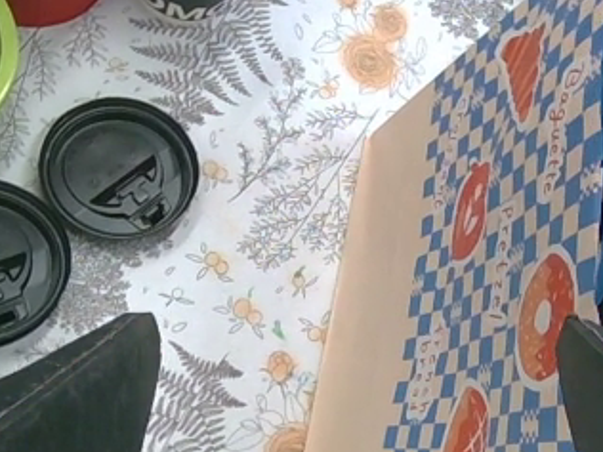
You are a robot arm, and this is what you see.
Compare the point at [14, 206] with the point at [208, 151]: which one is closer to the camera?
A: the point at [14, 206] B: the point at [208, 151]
A
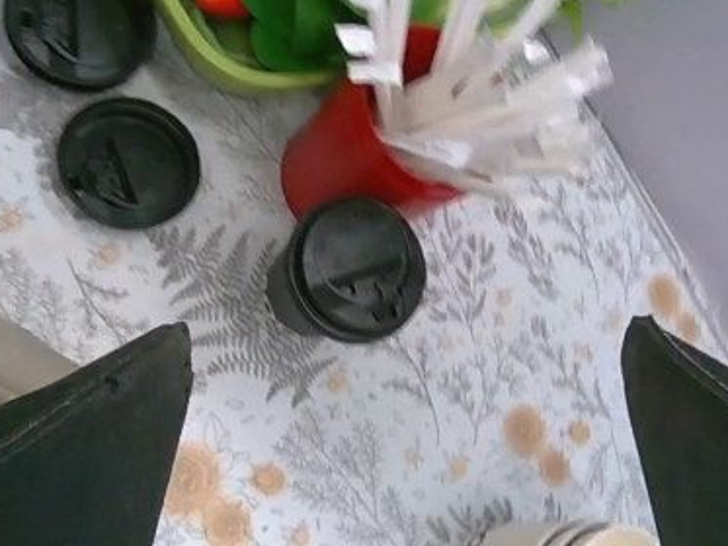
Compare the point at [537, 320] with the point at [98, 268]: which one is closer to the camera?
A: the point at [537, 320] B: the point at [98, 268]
B
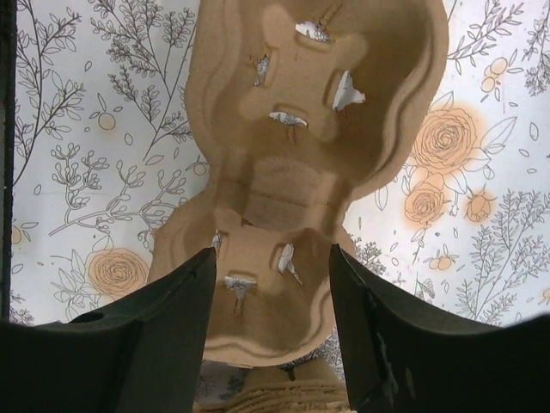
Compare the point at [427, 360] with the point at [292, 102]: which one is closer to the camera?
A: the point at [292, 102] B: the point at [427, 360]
B
